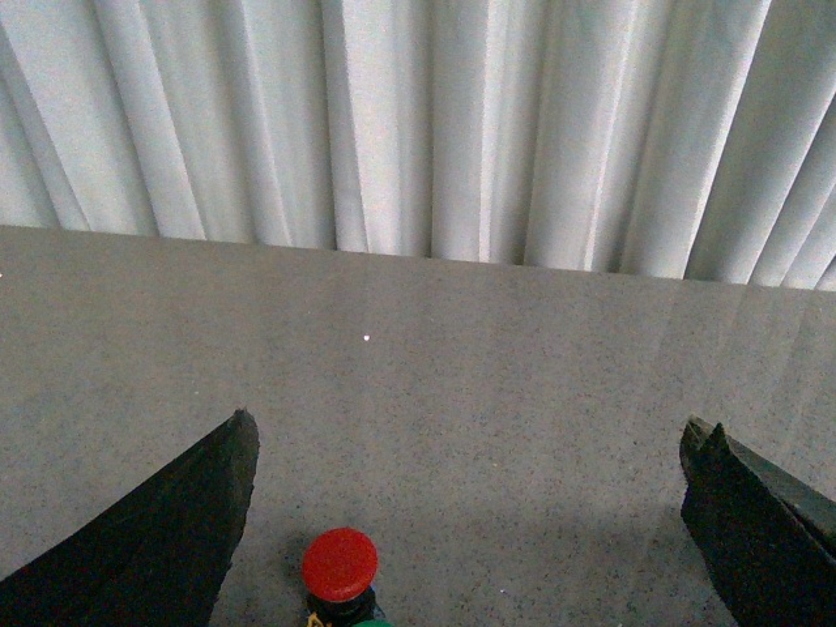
Would lining up on the red button at (x=340, y=572) mean heading right? Write 1 for yes and 0 for no. Answer: 0
How much does the wrist need to advance for the fingertips to be even with the red button at (x=340, y=572)? Answer: 7.1cm
Vertically, in the tool's frame, how far is it from the tool tip's line to the red button at (x=340, y=572)? Answer: down 14.9cm
